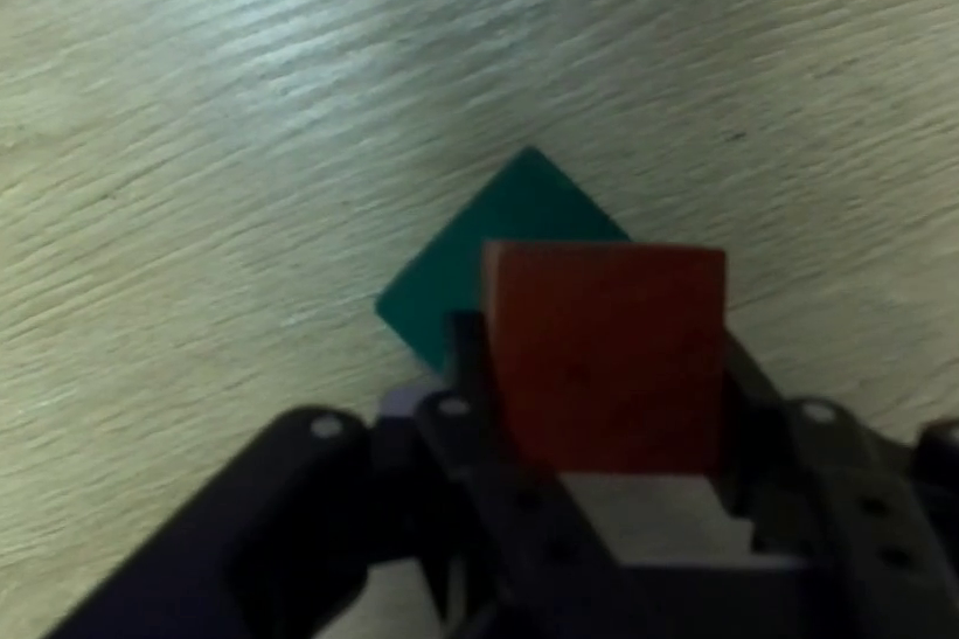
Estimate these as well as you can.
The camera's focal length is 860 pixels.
Question: is the red block at (x=609, y=353) thinner than 7 cm across
(A) No
(B) Yes
Answer: (B) Yes

Question: What distance is the red block at (x=609, y=353) from the camera at?
(A) 14.6 cm
(B) 31.3 cm
Answer: (A) 14.6 cm

Question: What depth would a depth sensor at the camera report for the green block at (x=515, y=212)?
(A) 18.7 cm
(B) 4.2 cm
(C) 2.0 cm
(D) 8.9 cm
Answer: (A) 18.7 cm

